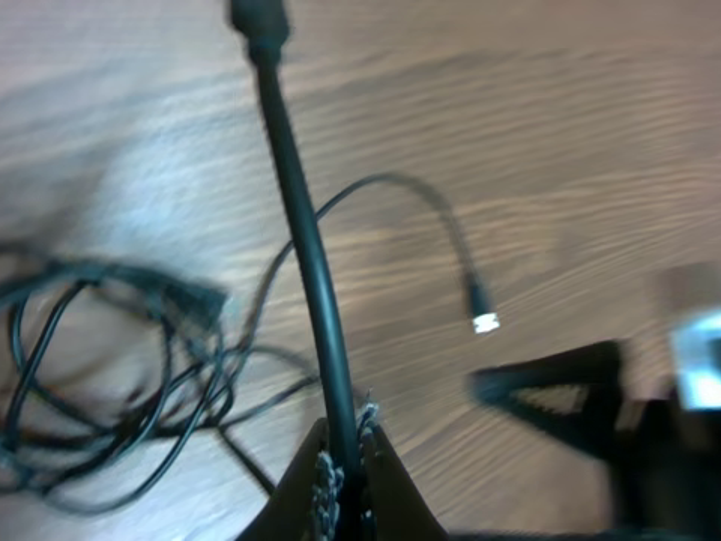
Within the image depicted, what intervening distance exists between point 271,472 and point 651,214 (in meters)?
0.46

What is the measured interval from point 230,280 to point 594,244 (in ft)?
1.17

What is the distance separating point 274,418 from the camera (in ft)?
1.07

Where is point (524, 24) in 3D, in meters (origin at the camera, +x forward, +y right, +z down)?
(0.414, 0.140, -0.209)

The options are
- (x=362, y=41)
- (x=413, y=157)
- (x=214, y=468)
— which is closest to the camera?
(x=214, y=468)

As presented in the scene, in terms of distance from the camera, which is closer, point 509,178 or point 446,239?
point 446,239

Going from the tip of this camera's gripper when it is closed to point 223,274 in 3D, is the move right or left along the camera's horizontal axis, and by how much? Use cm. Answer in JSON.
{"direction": "left", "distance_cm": 8.4}

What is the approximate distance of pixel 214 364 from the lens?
0.30m

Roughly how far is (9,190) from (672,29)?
620 mm

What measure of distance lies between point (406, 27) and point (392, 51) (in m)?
0.02

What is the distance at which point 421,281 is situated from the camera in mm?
380

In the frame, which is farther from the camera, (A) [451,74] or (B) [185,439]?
(A) [451,74]

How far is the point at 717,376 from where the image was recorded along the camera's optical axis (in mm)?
153

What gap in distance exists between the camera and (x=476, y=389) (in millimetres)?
261

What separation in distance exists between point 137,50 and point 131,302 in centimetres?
14.3

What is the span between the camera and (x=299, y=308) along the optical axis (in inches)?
13.02

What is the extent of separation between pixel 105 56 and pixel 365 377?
262mm

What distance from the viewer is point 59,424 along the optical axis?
265mm

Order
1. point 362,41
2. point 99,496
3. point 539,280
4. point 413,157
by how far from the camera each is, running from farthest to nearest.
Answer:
point 539,280, point 413,157, point 362,41, point 99,496

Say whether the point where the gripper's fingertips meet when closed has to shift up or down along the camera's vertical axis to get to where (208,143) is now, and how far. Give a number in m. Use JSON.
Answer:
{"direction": "up", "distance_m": 0.111}

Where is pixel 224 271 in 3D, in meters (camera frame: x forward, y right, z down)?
(0.304, -0.085, 0.000)

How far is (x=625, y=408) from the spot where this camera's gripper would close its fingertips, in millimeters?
204

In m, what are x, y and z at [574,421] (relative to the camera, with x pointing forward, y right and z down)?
(0.255, 0.112, 0.079)

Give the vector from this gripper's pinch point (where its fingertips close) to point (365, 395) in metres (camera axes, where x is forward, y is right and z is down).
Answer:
(0.267, 0.006, 0.059)

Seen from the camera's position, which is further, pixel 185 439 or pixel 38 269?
pixel 185 439

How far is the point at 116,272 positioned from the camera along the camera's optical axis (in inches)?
10.76

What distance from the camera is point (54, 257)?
0.848 ft
